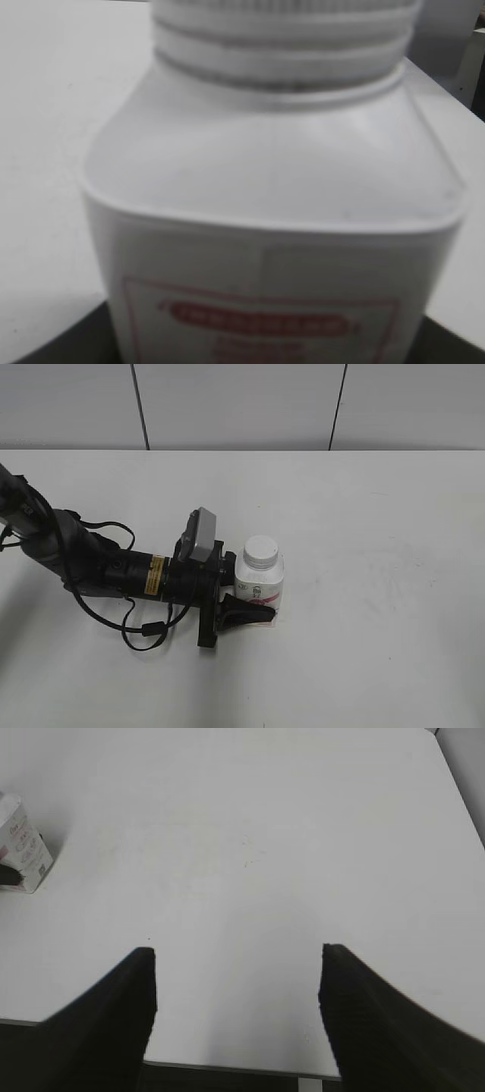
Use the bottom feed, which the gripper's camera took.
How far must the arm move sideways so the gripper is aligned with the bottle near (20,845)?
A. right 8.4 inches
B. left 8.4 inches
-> B.
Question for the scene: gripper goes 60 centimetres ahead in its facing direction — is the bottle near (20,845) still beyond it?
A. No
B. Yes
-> A.
